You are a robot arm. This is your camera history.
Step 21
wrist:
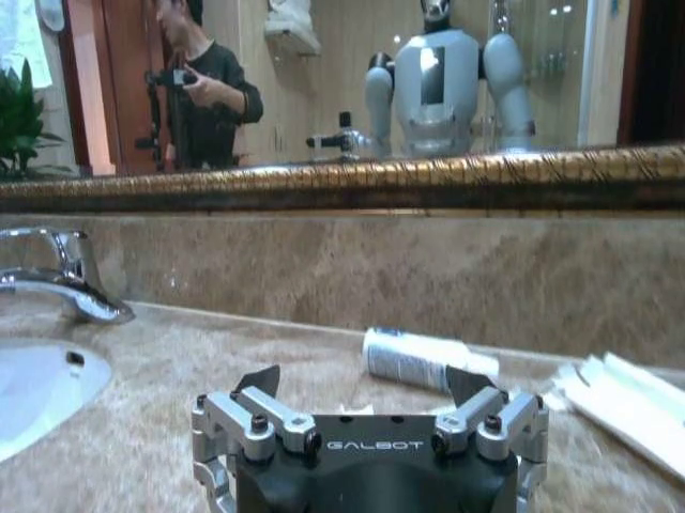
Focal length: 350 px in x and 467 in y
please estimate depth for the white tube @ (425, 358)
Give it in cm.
35.6 cm
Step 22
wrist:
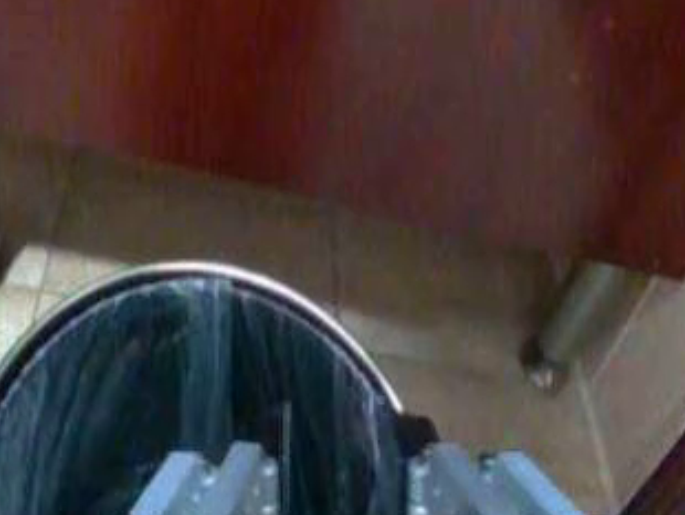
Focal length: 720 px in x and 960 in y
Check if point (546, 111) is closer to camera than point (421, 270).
Yes
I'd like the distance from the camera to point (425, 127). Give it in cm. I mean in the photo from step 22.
54.9 cm
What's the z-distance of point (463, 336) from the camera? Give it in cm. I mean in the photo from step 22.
82.5 cm
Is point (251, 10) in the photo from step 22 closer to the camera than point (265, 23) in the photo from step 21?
Yes
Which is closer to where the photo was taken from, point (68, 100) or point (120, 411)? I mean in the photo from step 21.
Point (120, 411)
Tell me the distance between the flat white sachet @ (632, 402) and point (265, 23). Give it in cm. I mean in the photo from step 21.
247.3 cm
